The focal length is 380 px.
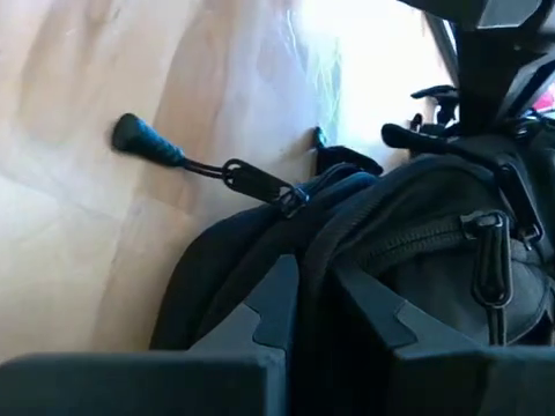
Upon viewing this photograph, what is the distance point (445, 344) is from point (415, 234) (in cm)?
5.9

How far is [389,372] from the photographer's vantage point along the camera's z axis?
61mm

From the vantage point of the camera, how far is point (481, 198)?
13.3cm

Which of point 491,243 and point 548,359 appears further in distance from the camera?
point 491,243

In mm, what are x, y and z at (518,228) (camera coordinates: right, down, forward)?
(95, 8, 144)

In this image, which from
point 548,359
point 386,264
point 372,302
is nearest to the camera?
point 548,359

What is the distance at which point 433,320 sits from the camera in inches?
2.61

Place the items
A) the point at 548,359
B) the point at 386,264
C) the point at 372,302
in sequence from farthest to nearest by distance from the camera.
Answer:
the point at 386,264
the point at 372,302
the point at 548,359

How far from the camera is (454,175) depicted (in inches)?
5.14

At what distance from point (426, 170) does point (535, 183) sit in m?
0.101

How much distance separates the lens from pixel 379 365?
0.213 ft

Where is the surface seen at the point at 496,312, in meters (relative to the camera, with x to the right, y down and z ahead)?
(0.066, 0.032, 0.111)

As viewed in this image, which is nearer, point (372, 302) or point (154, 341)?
point (372, 302)

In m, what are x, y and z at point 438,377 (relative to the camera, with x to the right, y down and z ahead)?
(0.020, 0.021, 0.046)

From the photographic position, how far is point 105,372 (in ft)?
0.111

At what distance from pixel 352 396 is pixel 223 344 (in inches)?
1.56

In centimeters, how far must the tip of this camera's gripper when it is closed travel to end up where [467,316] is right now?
4.8

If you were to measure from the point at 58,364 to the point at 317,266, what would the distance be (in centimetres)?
7.1

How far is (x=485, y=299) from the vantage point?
4.39 inches

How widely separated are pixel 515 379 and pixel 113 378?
3.7 cm

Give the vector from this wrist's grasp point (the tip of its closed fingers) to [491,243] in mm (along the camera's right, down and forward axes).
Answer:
(55, -8, 6)

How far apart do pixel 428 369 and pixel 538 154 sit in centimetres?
19.2

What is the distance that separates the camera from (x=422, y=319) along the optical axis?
0.218 ft

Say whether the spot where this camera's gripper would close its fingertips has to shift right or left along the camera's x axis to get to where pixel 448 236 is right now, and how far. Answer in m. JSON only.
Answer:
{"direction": "right", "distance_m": 0.042}

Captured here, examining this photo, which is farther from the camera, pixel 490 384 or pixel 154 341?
pixel 154 341

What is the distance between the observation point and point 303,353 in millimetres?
87
